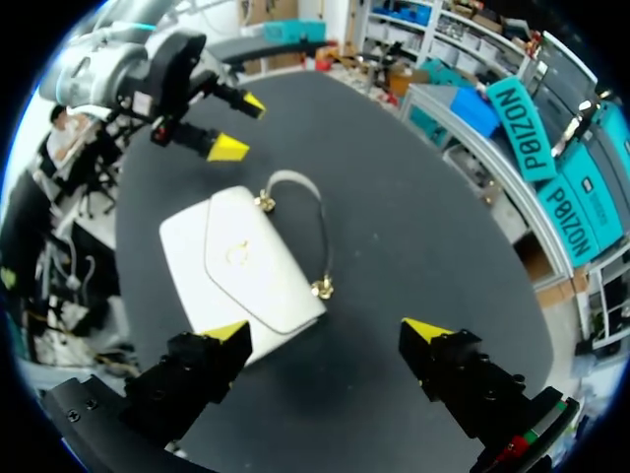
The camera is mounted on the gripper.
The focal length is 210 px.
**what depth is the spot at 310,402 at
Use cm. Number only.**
19.7

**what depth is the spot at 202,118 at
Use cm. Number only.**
40.6

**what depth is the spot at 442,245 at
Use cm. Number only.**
29.9

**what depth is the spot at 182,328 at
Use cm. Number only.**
21.7

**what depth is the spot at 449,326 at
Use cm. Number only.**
24.5

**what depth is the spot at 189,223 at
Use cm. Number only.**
21.6

